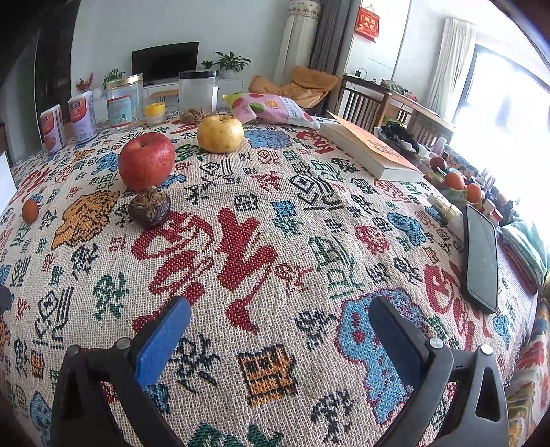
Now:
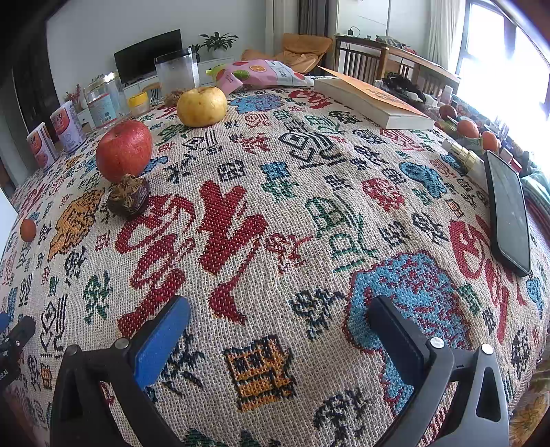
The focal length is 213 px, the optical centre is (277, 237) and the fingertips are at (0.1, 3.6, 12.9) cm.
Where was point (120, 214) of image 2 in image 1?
[138, 221]
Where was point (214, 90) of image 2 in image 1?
[235, 122]
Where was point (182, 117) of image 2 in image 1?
[201, 141]
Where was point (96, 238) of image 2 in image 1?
[110, 239]
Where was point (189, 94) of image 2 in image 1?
[212, 120]
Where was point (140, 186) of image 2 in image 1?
[163, 200]
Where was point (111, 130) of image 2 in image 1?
[137, 137]
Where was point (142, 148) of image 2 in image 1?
[166, 164]
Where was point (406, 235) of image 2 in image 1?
[387, 275]
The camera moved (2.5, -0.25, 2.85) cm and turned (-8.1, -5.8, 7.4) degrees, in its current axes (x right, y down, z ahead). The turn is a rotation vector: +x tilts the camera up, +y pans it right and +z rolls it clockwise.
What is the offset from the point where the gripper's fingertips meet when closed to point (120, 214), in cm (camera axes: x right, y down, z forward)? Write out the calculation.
In image 1: (138, 221)
Lens distortion: too large to triangulate
Estimated depth ~ 14.4 cm
Right of the camera ~ -13.4 cm
Down from the camera ~ -2.0 cm
From the fingertips = (right, down, depth) - fingertips = (-13.4, -2.0, 14.4) - (0.1, 3.6, 12.9) = (-13.5, -5.6, 1.5) cm
Would the fingertips close on that exact spot? no
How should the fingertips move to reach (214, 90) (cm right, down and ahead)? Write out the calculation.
In image 1: (235, 122)
Lens distortion: too large to triangulate
Estimated depth ~ 22.2 cm
Right of the camera ~ -8.4 cm
Down from the camera ~ -19.3 cm
From the fingertips = (right, down, depth) - fingertips = (-8.4, -19.3, 22.2) - (0.1, 3.6, 12.9) = (-8.5, -22.9, 9.3) cm
Would the fingertips close on that exact spot? no
